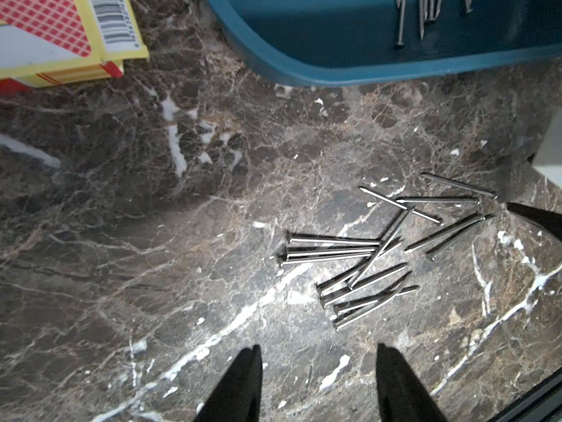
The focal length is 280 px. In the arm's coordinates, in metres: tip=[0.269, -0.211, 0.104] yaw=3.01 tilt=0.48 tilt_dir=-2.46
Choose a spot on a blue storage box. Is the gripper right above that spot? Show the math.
Blue storage box: pixel (360, 68)
Spot straight below the gripper: (274, 269)
Offset right in the image ≈ 0.023 m
Offset up in the image ≈ 0.097 m
Image right, in the arm's axes = (cos(yaw), sin(yaw)) = (cos(3.01), sin(3.01)) = (-0.991, 0.131)
Image up, in the arm's axes = (-sin(yaw), cos(yaw)) = (-0.131, -0.991)
Move = offset right × image right + offset up × image up = 0.023 × (-0.991, 0.131) + 0.097 × (-0.131, -0.991) = (-0.036, -0.093) m
New position = tip + move = (0.269, -0.211) + (-0.036, -0.093) = (0.233, -0.304) m
Length of the move = √((-0.036)² + (-0.093)²) = 0.100 m
Lined up (within 0.02 m)? 0.100 ≥ 0.02, so no
